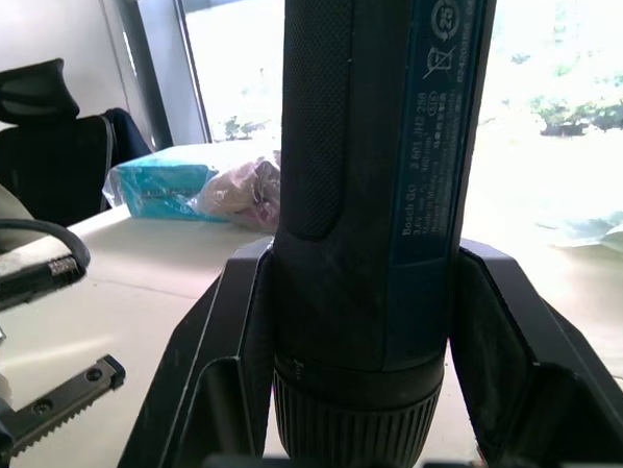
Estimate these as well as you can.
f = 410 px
Find a screwdriver and give the pixel. Don't guess: give n/a if it isn't shown.
Answer:
(377, 170)
